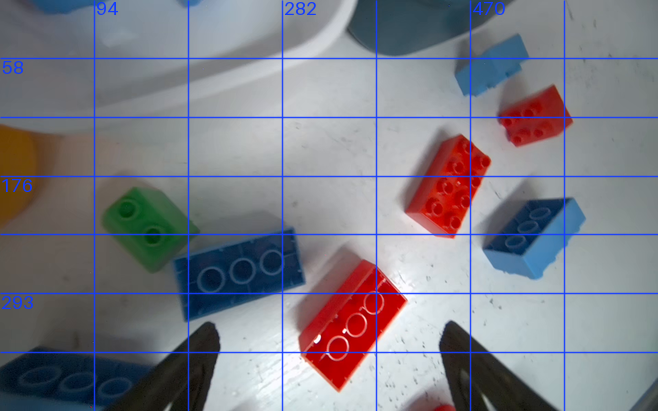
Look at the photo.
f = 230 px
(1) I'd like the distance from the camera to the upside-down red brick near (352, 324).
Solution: 6 in.
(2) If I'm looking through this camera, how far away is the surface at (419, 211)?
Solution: 6 in from the camera.
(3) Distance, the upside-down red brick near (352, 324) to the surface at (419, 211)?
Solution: About 3 in apart.
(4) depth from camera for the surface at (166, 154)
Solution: It's roughly 6 in from the lens.
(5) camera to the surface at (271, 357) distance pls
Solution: 6 in.
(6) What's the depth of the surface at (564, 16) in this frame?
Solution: Somewhere near 9 in.
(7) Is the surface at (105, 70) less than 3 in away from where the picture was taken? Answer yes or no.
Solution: no
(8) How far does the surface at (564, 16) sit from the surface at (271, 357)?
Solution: I'd say 15 in.
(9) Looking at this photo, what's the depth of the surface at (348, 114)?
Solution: I'd say 7 in.
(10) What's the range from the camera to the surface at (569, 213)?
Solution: Roughly 7 in from the viewpoint.
